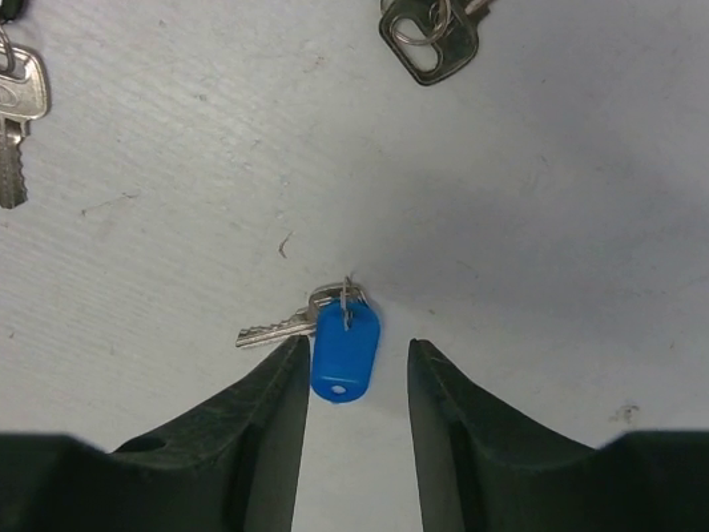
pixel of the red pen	Red pen not found
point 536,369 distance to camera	0.19 metres
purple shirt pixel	Not in frame
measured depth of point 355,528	0.25 metres
